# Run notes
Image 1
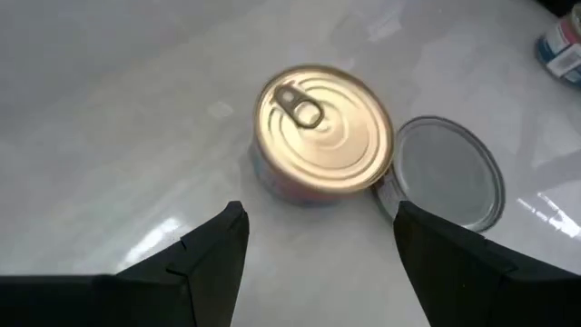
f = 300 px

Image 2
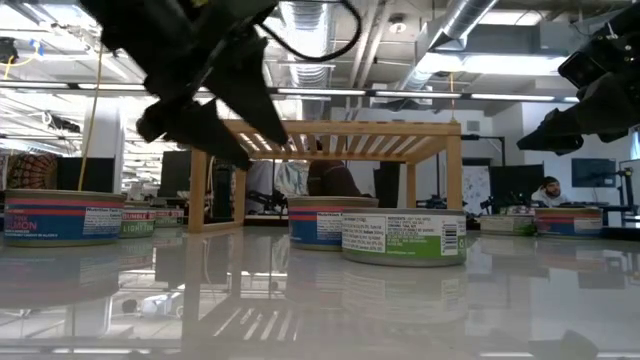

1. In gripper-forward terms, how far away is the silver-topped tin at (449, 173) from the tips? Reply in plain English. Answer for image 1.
Along the gripper's pointing direction, the silver-topped tin at (449, 173) lies ahead of the fingertips by 0.081 m.
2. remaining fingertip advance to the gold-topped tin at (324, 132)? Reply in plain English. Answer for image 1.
Depth-wise, along the approach, the gold-topped tin at (324, 132) lies in front of the fingers by 0.068 m.
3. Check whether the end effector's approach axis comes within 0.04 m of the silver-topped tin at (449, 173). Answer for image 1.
No
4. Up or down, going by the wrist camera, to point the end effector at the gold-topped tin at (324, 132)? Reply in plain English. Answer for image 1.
The gripper, to aim squarely at the gold-topped tin at (324, 132), must move in the image up.
